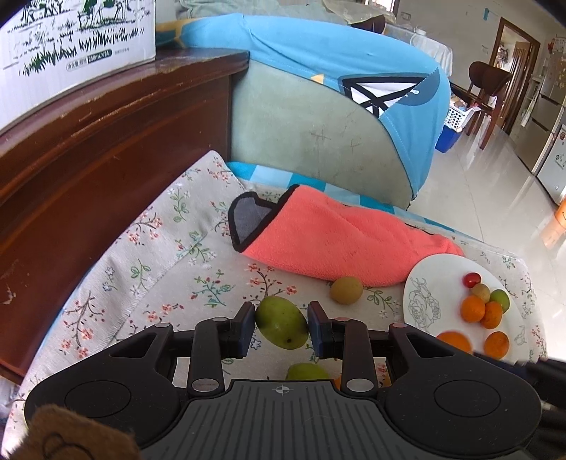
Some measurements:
- Can you see a floral cloth? Reply YES or NO.
- YES
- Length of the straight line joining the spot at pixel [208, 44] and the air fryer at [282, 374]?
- I don't see the air fryer anywhere in the frame.
- Locate a green fruit and estimate the distance from the camera (metres).
- [281, 327], 0.135 m
